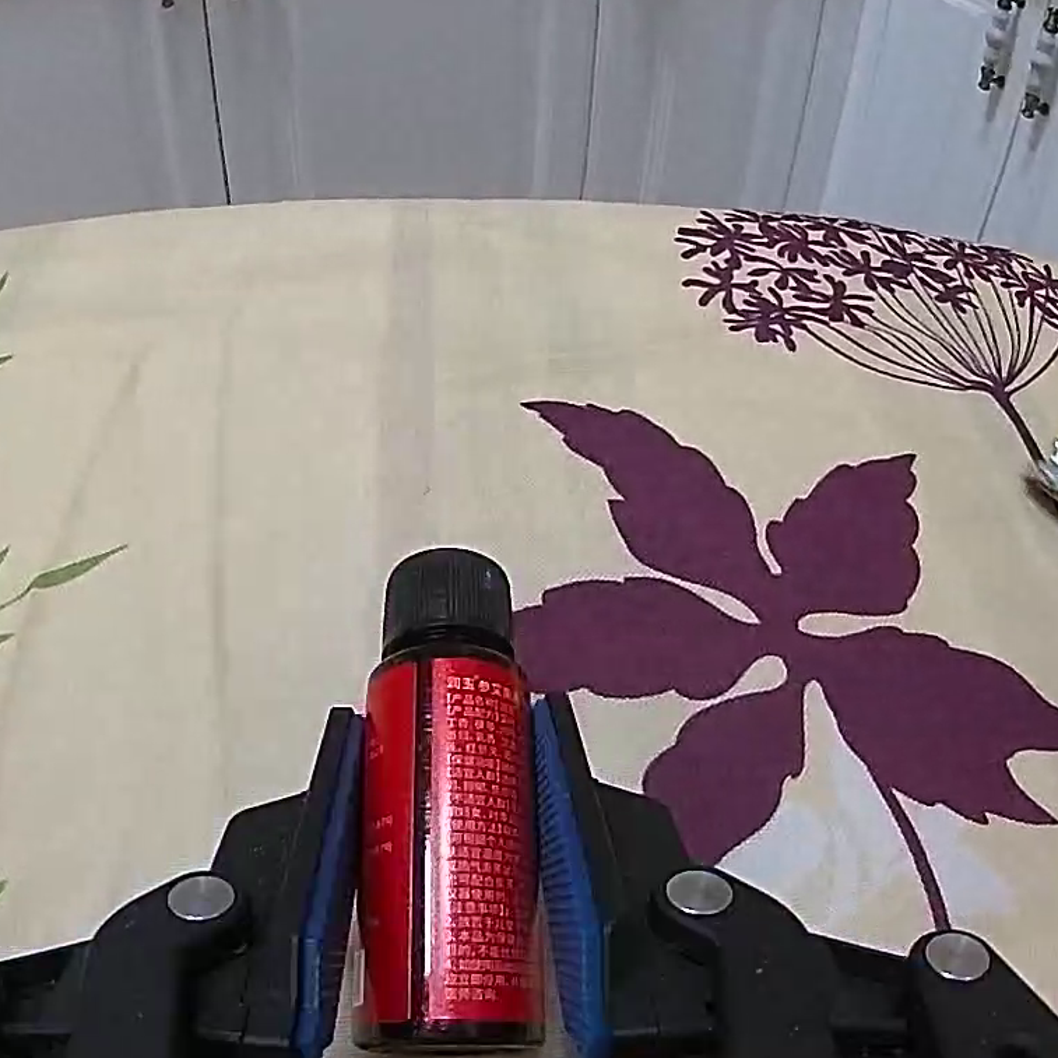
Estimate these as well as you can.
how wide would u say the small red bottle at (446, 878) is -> 2.1 cm
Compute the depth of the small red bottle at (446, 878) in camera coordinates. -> 9.4 cm
